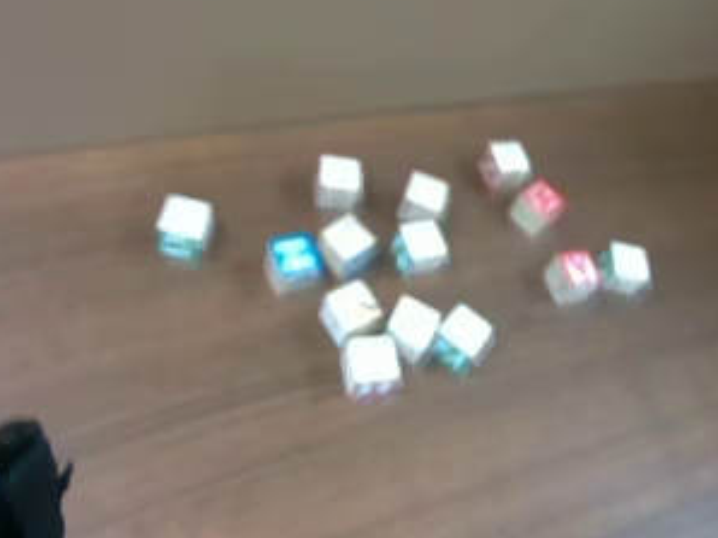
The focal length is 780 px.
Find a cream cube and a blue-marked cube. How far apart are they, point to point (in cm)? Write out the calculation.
Cream cube: pixel (350, 307), depth ≈ 53.8 cm
Blue-marked cube: pixel (184, 223), depth ≈ 54.4 cm
Offset in the image plane ≈ 13.0 cm
Depth offset = 54.4 - 53.8 = 0.6 cm
Distance = √(offset in the image plane² + depth offset²) = √(13.0² + 0.6²) = 13.0 cm
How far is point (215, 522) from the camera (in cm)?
45.6
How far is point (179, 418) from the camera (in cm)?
48.8
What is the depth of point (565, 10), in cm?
68.3
